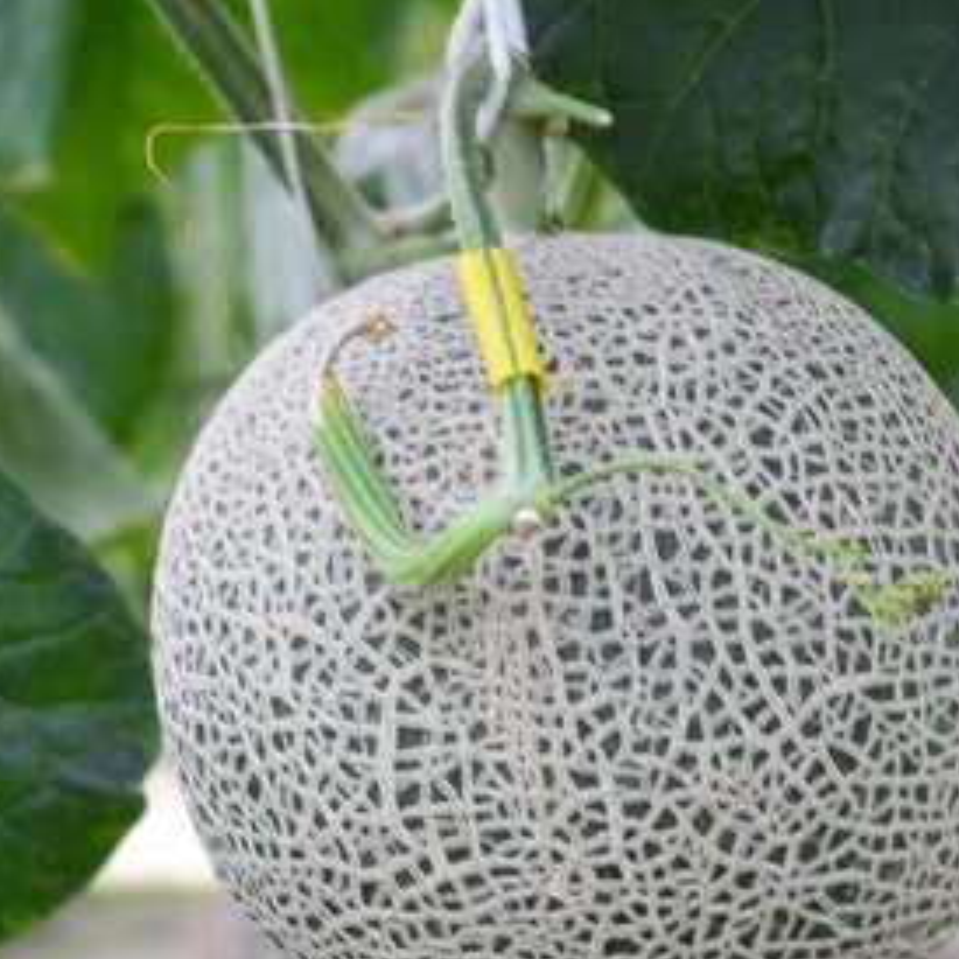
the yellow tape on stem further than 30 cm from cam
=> yes
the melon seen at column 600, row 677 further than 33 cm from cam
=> yes
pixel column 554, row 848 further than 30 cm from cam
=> yes
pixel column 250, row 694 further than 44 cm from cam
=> yes
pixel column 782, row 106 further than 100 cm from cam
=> no
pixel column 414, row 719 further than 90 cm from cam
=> no
